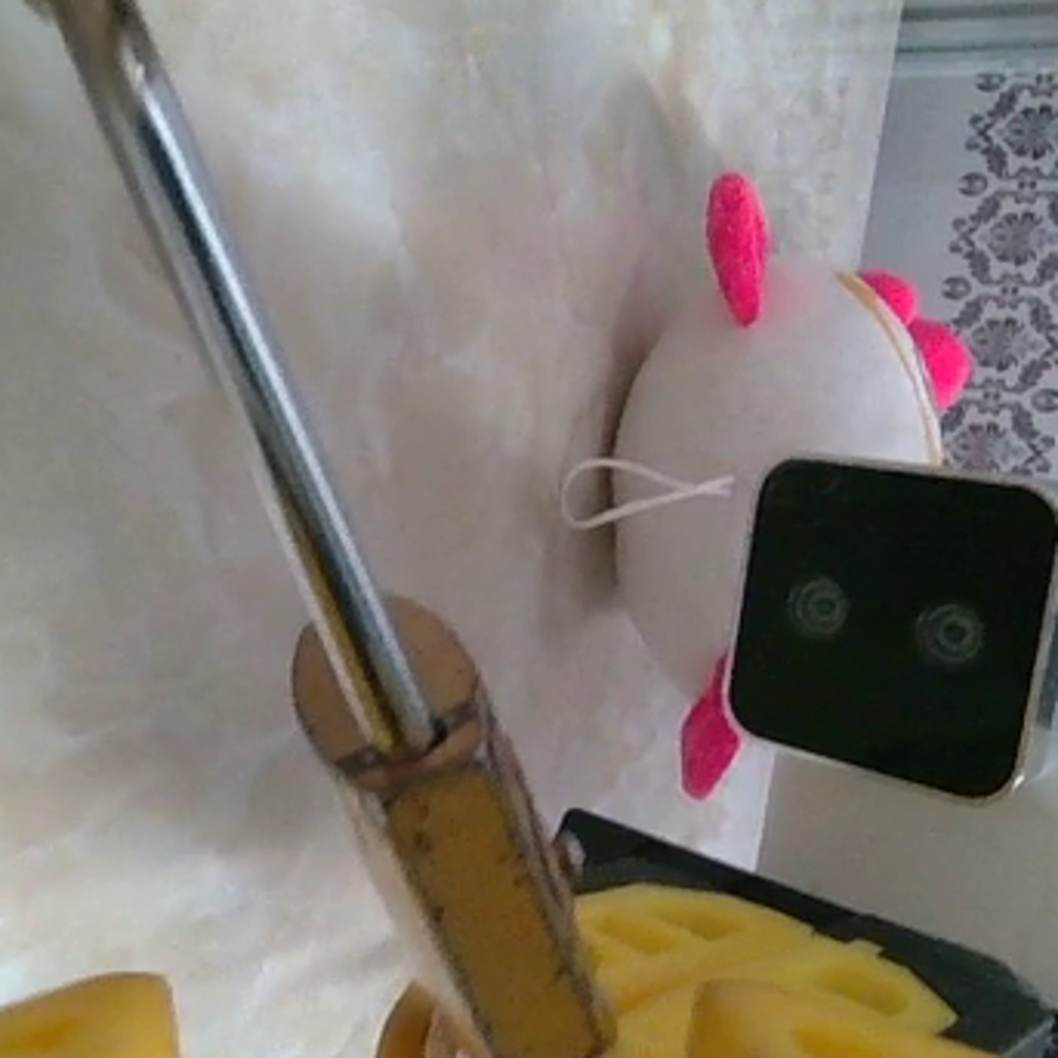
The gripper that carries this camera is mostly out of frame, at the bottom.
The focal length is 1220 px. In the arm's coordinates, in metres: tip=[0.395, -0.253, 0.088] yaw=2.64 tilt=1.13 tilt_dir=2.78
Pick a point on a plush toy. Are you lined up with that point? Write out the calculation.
Plush toy: pixel (803, 359)
Going straight down, the gripper lands at: (434, 1035)
Gap right in the image ≈ 0.229 m
Gap up in the image ≈ 0.023 m
Image right, in the arm's axes = (cos(yaw), sin(yaw)) = (cos(2.64), sin(2.64)) = (-0.877, 0.481)
Image up, in the arm's axes = (-sin(yaw), cos(yaw)) = (-0.481, -0.877)
Move = gap right × image right + gap up × image up = 0.229 × (-0.877, 0.481) + 0.023 × (-0.481, -0.877) = (-0.212, 0.090) m
Goal = tip + move = (0.395, -0.253) + (-0.212, 0.090) = (0.183, -0.163) m
Distance to move = √((-0.212)² + 0.090²) = 0.230 m
Lined up (within 0.02 m)? 0.230 ≥ 0.02, so no
